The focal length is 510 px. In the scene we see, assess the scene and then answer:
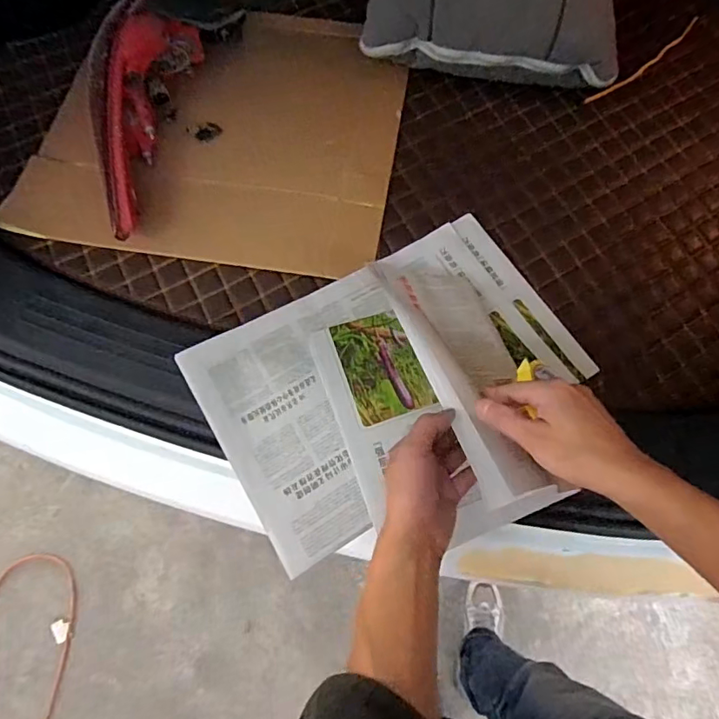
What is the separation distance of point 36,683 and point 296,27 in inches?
58.24

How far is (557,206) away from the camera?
687 millimetres

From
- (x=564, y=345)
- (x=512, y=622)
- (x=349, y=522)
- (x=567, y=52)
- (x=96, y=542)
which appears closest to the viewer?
(x=349, y=522)

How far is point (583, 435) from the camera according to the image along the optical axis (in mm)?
351

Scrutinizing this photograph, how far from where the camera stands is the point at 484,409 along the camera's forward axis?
1.335 feet

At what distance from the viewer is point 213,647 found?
4.156ft

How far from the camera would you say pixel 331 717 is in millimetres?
318

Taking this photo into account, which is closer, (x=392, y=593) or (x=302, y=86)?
(x=392, y=593)

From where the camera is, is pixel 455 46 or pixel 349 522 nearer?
pixel 349 522

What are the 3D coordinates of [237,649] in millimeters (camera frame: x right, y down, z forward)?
(-286, 689, 1252)

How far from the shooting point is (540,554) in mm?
587

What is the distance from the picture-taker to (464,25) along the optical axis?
684 mm

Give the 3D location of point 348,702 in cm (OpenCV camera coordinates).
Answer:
(-0.6, 21.3, 32.2)

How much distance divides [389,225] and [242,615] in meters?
1.047

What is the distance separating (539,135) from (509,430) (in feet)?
1.762

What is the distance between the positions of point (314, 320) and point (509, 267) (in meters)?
0.264

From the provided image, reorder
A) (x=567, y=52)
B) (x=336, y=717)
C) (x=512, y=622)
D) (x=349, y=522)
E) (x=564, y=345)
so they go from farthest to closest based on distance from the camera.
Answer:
(x=512, y=622)
(x=567, y=52)
(x=564, y=345)
(x=349, y=522)
(x=336, y=717)

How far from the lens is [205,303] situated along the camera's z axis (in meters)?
0.656

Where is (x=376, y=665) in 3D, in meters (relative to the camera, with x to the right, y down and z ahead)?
(0.012, 0.204, 0.344)

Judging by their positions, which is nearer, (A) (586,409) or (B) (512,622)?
(A) (586,409)

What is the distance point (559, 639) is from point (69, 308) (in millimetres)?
1252

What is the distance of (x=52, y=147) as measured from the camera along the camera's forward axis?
28.58 inches

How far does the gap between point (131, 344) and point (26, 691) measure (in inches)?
43.58
